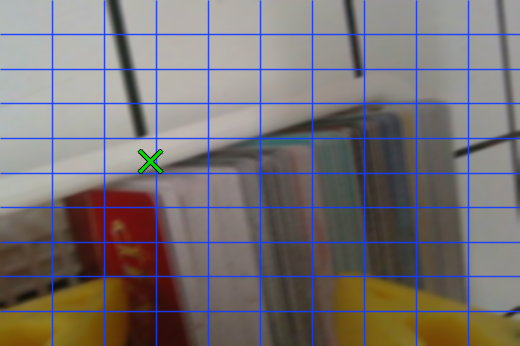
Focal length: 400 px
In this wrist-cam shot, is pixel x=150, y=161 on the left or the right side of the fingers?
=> Left
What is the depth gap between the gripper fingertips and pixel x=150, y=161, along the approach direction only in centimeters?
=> 5.4 centimetres
